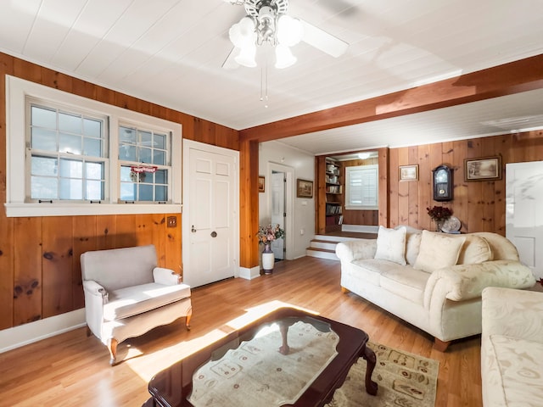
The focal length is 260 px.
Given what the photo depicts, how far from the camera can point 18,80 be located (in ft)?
7.20

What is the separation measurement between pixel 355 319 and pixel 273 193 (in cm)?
345

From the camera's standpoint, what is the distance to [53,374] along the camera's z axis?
1840mm

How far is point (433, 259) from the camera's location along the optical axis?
2652mm

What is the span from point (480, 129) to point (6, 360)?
6.38m

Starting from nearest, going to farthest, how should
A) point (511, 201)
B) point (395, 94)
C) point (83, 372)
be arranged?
point (83, 372)
point (395, 94)
point (511, 201)

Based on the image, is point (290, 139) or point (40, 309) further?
point (290, 139)

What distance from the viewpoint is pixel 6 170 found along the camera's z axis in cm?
216

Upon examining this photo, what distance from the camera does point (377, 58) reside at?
2.18 metres

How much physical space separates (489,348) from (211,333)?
2063mm

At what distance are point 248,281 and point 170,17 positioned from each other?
11.2 feet

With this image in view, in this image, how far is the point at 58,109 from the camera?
2.49 meters

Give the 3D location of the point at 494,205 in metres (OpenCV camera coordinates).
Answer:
(3.84, 0.04, 4.43)

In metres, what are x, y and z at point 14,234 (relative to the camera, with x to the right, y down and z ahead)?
(-2.20, 0.27, 2.20)

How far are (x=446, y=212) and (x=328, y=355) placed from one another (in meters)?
4.45

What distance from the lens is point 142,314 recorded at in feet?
7.00

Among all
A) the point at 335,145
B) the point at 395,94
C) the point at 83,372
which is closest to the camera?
the point at 83,372

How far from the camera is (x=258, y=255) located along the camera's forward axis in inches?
175

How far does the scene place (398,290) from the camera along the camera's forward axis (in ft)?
8.34

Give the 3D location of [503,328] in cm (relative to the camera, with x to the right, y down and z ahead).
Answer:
(134, 72, 149)

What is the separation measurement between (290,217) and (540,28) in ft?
14.1

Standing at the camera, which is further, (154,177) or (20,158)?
(154,177)
